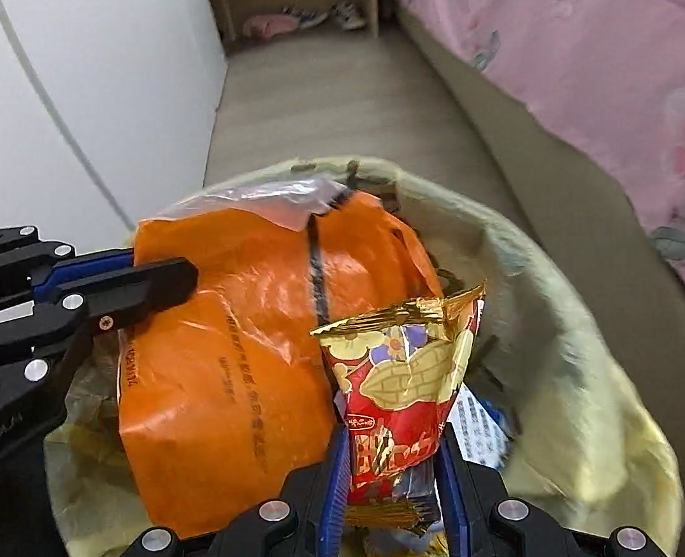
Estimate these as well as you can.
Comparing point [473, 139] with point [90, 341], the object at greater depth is point [473, 139].
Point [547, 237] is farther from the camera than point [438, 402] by 51.4 cm.
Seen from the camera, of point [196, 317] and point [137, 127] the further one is point [137, 127].
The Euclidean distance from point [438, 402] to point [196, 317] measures 8.6 cm.
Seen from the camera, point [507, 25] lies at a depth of 56.8 cm.
